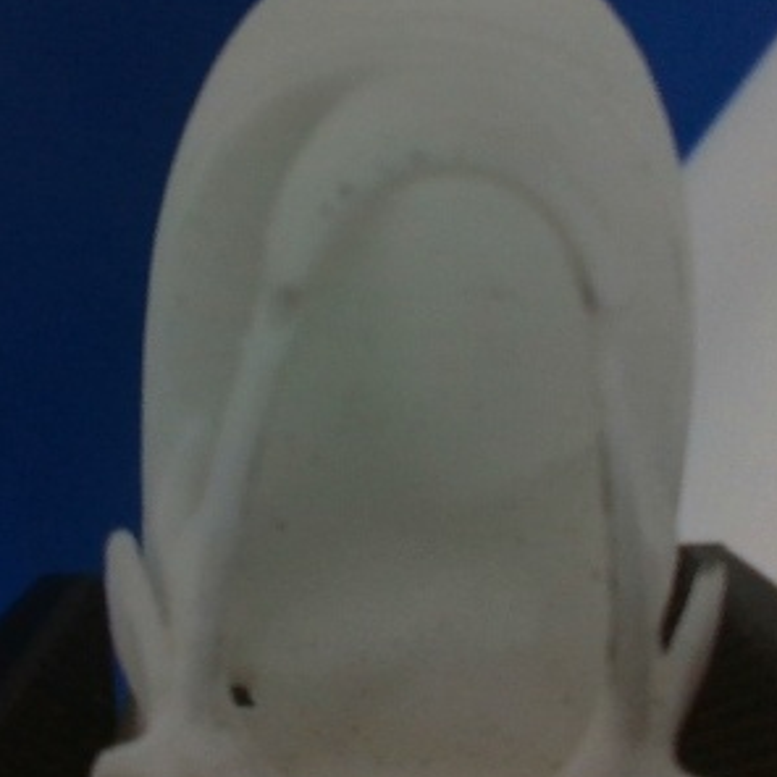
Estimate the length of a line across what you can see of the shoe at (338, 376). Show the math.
True span ≈ 7.8 cm
Edge pixels: (143, 376), (691, 376)
Span in the image = 691 - 143 = 548 px
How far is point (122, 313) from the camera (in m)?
0.165
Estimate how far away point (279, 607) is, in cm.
13.4
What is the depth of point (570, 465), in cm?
13.6
